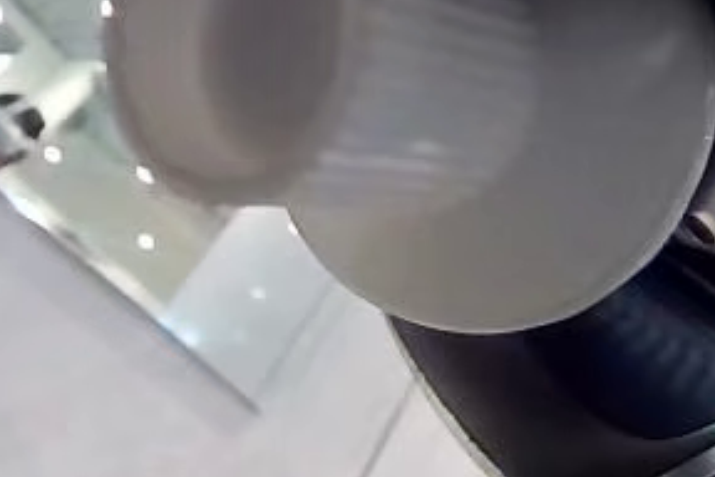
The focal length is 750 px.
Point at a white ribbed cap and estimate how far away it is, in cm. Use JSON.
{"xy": [311, 50], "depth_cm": 5.2}
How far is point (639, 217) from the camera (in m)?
0.07
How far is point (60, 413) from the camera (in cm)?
63.8
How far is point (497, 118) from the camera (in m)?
0.07
